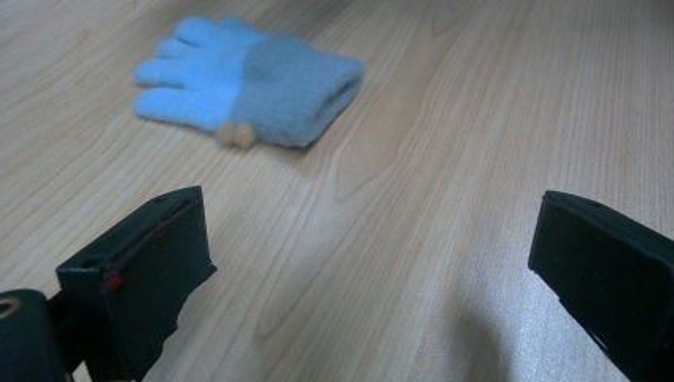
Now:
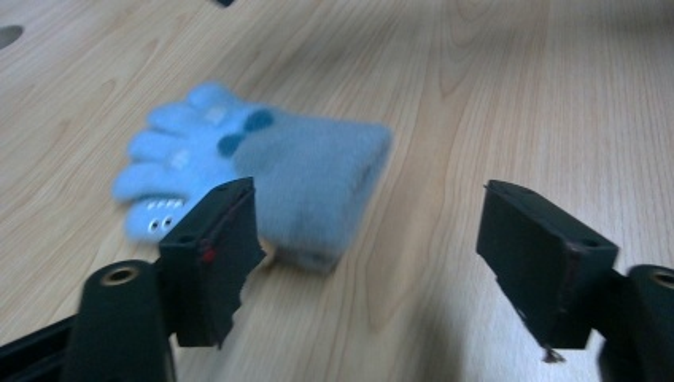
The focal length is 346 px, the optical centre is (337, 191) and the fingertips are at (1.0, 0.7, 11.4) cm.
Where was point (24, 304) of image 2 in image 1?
[38, 162]
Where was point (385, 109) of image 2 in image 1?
[379, 41]
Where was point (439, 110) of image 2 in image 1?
[428, 46]
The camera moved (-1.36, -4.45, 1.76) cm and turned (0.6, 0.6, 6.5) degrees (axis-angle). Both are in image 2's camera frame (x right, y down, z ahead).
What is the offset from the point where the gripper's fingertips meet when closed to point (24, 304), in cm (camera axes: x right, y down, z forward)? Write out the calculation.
Match in image 1: (38, 162)
Lens distortion: small
Without the rotation = (38, 162) rotated by (-0.6, -0.6, -6.5) degrees = (31, 200)
Shift in y = 200 - 304 = -104 px
Pixels from centre = 200 - 191 = 9 px
Depth = (focal length × move down - pixels from centre × move ahead) / shift = (346 × (-4.45) - 9 × 1.76) / (-104) = (-1539.7 - 15.84) / (-104) = -1555.54 / (-104) = 15.0 cm
Right of the camera ≈ -13.7 cm
Down from the camera ≈ 5.0 cm
From the fingertips = (right, down, depth) - fingertips = (-13.7, 5.0, 15.0) - (1.0, 0.7, 11.4) = (-14.7, 4.3, 3.6) cm
Between the fingers? no
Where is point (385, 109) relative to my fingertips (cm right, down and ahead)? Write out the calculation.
Match in image 1: (379, 41)
Lens distortion: small
Without the rotation = (379, 41) rotated by (-0.6, -0.6, -6.5) degrees = (358, 42)
Shift in y = 42 - 109 = -67 px
Pixels from centre = 42 - 191 = -149 px
Depth = (focal length × move down - pixels from centre × move ahead) / shift = (346 × (-4.45) - (-149) × 1.76) / (-67) = (-1539.7 - (-262.24)) / (-67) = -1277.46 / (-67) = 19.1 cm
Right of the camera = (x - centre x) × depth / focal length = (385 - 337) × 19.1 / 346 = 2.6 cm
Down from the camera = (y - centre y) × depth / focal length = (109 - 191) × 19.1 / 346 = -4.5 cm
From the fingertips = (right, down, depth) - fingertips = (2.6, -4.5, 19.1) - (1.0, 0.7, 11.4) = (1.6, -5.2, 7.7) cm
Between the fingers? no
